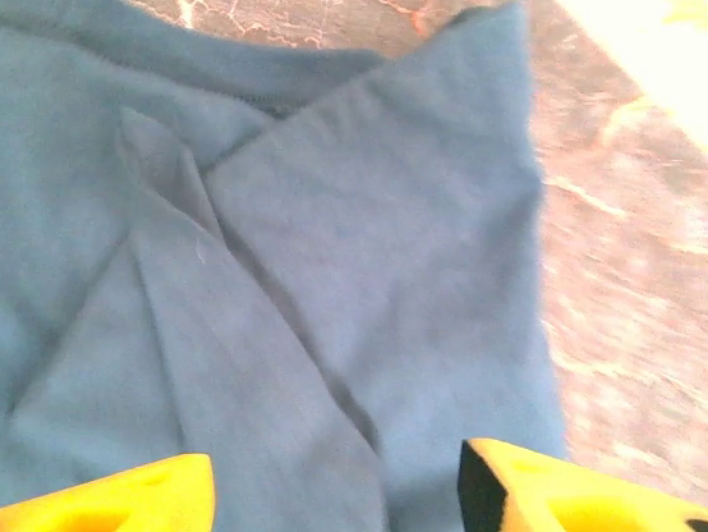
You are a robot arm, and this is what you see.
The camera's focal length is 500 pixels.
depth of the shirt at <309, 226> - 6.7 in
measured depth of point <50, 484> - 5.6 in
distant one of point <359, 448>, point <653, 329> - Point <653, 329>
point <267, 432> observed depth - 6.6 in
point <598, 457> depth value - 9.2 in
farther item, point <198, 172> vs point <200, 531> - Point <198, 172>
